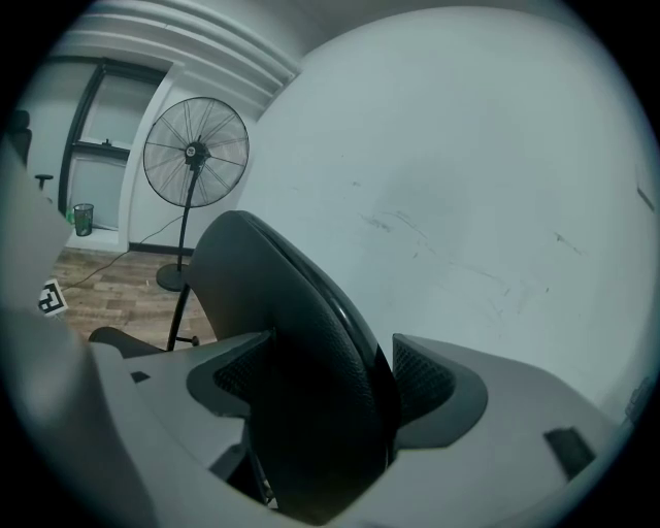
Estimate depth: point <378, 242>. 352 mm
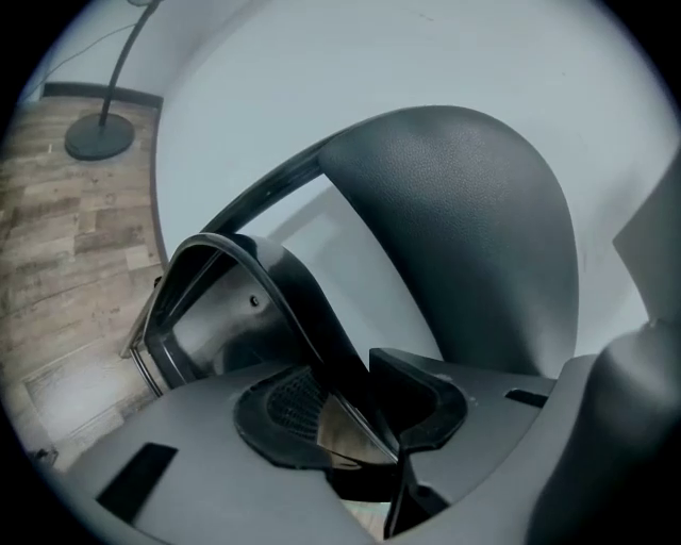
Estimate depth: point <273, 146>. 181 mm
